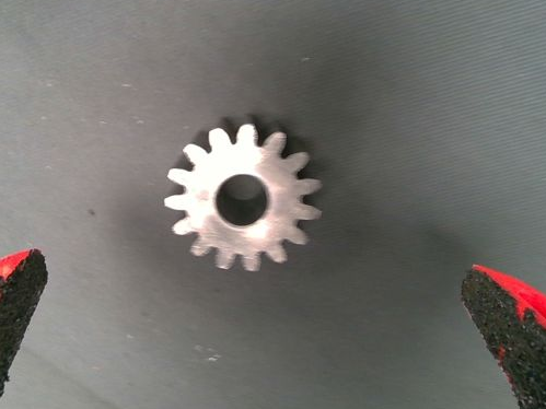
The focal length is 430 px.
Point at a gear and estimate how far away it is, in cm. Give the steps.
Pixel: (232, 170)
Edge pixels: (166, 197), (301, 197)
Size in pixels = 301 - 166 = 135 px
Actual size ≈ 3.6 cm
Distance = focal length * actual size / size in pixels = 430 * 3.6 / 135 = 11.5 cm
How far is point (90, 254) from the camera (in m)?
0.15
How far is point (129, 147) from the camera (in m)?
0.14
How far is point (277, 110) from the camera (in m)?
0.13
